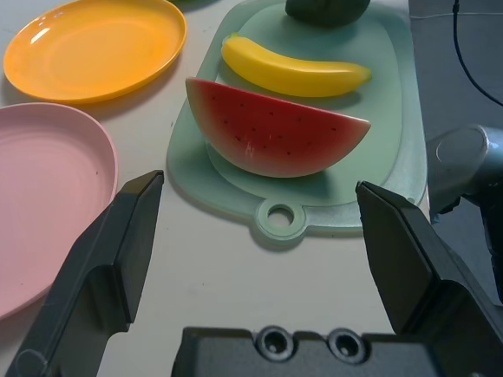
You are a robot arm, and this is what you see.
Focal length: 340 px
What does the watermelon measure lengthwise?
(a) 21.4 centimeters
(b) 10.2 centimeters

b

In terms of distance to the camera, which is greater: the banana or the watermelon?
(a) the banana
(b) the watermelon

a

Tell me how far it is between the banana at <277, 73> and the watermelon at <271, 136>.
(a) 15.8 centimeters
(b) 8.5 centimeters

b

